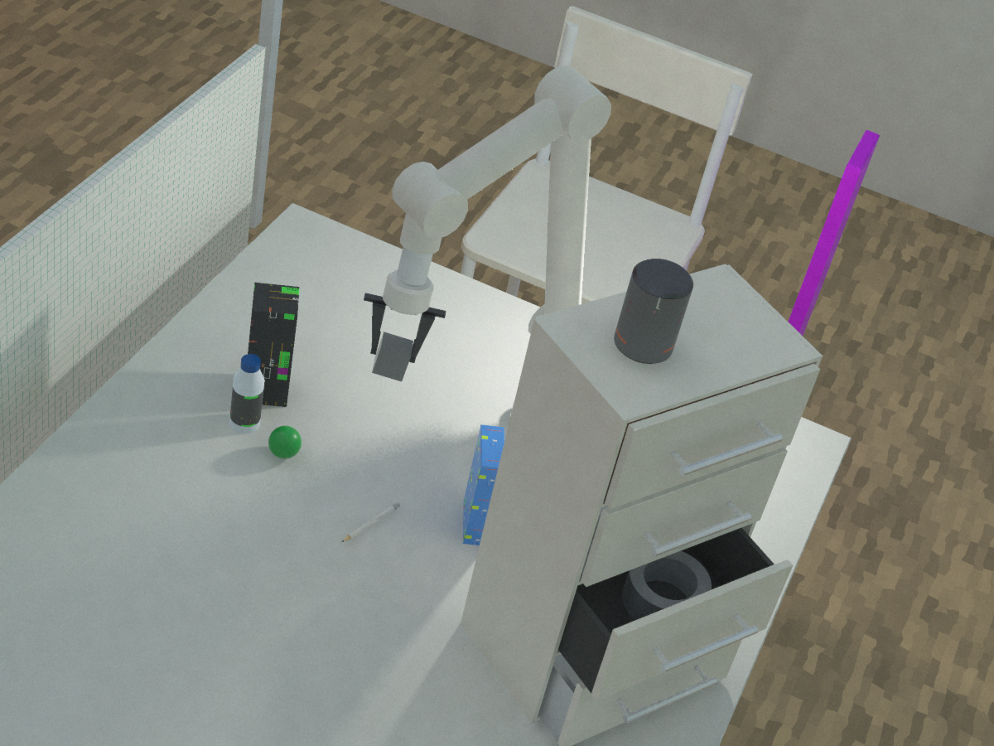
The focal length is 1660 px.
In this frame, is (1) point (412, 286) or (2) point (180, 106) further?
(2) point (180, 106)

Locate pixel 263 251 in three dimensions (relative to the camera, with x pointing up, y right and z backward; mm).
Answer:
(218, -418, -2982)

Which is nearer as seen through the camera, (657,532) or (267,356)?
(657,532)

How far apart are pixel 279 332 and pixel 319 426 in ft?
0.589

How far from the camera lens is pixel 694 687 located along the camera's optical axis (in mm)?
2299

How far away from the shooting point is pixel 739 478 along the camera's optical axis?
2.146 metres

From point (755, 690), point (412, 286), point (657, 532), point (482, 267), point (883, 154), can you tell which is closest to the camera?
point (657, 532)

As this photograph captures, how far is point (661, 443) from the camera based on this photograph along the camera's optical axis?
1.983 m

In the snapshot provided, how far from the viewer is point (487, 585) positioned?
2.316m

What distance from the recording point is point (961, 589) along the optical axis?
3.661m

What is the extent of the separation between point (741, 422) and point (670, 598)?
0.369m

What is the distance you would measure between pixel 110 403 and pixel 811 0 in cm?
266.1

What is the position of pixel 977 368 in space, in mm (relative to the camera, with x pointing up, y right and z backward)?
(12, 1233, -4270)

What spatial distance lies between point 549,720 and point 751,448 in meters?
0.517

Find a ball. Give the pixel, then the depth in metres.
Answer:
(285, 442), 2.570 metres

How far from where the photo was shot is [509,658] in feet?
7.596

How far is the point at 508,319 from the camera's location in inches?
116.42

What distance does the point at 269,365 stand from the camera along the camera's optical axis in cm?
263.1
